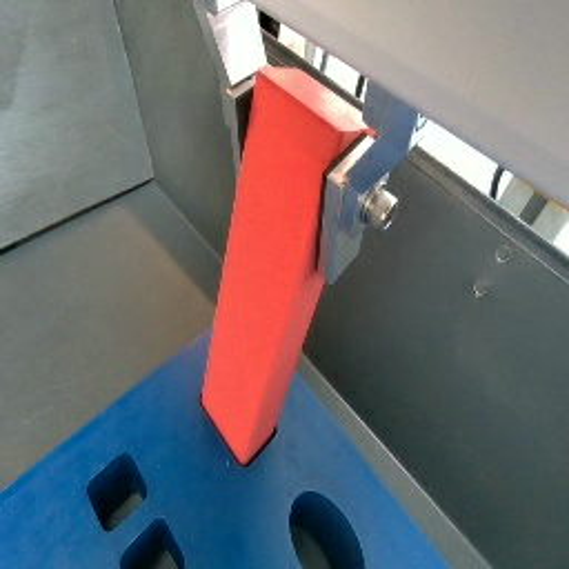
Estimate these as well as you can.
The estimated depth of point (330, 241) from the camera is 0.127 m.
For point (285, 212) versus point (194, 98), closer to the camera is point (285, 212).
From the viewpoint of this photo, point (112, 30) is 0.354 m away.
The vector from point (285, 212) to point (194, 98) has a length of 0.235 m.
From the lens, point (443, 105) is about 0.066 m away.
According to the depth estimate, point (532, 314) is 0.201 m from the camera.
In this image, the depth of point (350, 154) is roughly 0.113 m.
